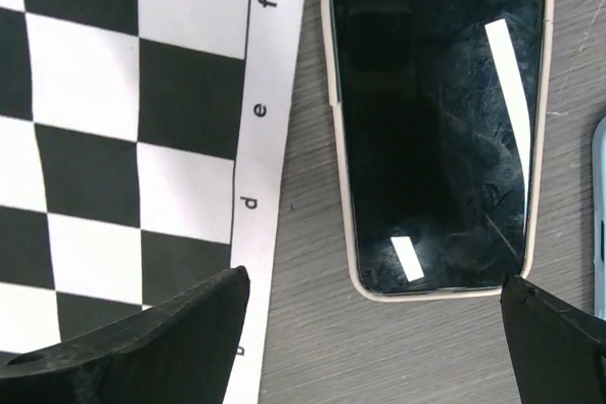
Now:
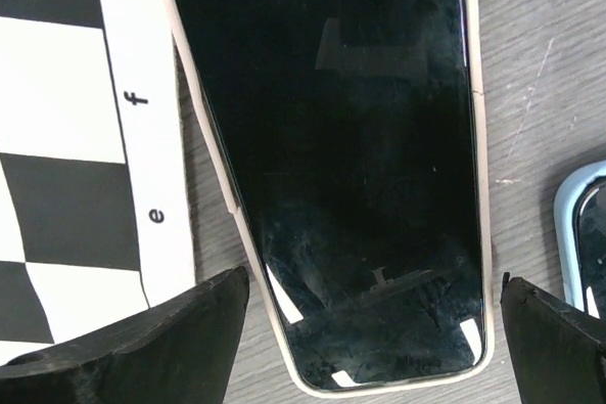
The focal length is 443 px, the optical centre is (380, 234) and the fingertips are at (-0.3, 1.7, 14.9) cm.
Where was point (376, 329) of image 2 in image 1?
[433, 235]
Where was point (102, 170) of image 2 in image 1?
[223, 63]
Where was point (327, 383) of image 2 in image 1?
[381, 285]
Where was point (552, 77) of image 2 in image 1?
[603, 25]
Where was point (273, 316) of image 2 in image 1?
[347, 217]
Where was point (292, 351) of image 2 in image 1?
[357, 252]
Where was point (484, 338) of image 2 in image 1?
[525, 253]
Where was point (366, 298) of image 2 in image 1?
[430, 202]
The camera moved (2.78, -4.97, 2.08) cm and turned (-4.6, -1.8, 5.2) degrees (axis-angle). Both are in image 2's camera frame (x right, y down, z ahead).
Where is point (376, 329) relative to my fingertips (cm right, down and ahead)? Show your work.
Same point in image 1: (433, 235)
Lens distortion: small
Corrected for the turn = (433, 235) rotated by (4.6, 1.8, -5.2) degrees = (446, 194)
Shift in y = 194 − 329 = -135 px
Pixels from centre = 194 − 234 = -40 px
Depth = (focal length × move down − pixels from centre × move ahead) ÷ shift = (443 × (-4.97) − (-40) × 2.08) ÷ (-135) = (-2201.71 − (-83.2)) ÷ (-135) = -2118.51 ÷ (-135) = 15.7 cm
Right of the camera = (x − centre x) × depth ÷ focal length = (376 − 380) × 15.7 ÷ 443 = -0.1 cm
Down from the camera = (y − centre y) × depth ÷ focal length = (329 − 234) × 15.7 ÷ 443 = 3.4 cm
From the fingertips = (right, down, depth) − fingertips = (-0.1, 3.4, 15.7) − (-0.3, 1.7, 14.9) = (0.2, 1.7, 0.8) cm
Between the fingers? maybe
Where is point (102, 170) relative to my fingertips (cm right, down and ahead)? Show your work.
Same point in image 1: (223, 63)
Lens distortion: small
Corrected for the turn = (223, 63) rotated by (4.6, 1.8, -5.2) degrees = (217, 38)
Shift in y = 38 − 170 = -132 px
Pixels from centre = 38 − 234 = -196 px
Depth = (focal length × move down − pixels from centre × move ahead) ÷ shift = (443 × (-4.97) − (-196) × 2.08) ÷ (-132) = (-2201.71 − (-407.68)) ÷ (-132) = -1794.03 ÷ (-132) = 13.6 cm
Right of the camera = (x − centre x) × depth ÷ focal length = (102 − 380) × 13.6 ÷ 443 = -8.5 cm
Down from the camera = (y − centre y) × depth ÷ focal length = (170 − 234) × 13.6 ÷ 443 = -2.0 cm
From the fingertips = (right, down, depth) − fingertips = (-8.5, -2.0, 13.6) − (-0.3, 1.7, 14.9) = (-8.2, -3.7, -1.3) cm
Between the fingers? no
